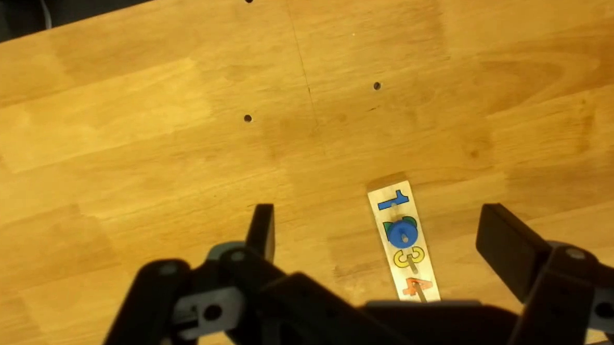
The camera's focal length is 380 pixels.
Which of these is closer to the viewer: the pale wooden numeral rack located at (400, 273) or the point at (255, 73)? point at (255, 73)
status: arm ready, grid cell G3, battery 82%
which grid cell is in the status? G3
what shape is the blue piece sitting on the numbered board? Round, like a disc
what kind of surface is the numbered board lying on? It's lying on a light brown wooden tabletop.
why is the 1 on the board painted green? The 1 isn't green, it's painted blue.
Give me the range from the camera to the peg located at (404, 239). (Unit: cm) 49.3
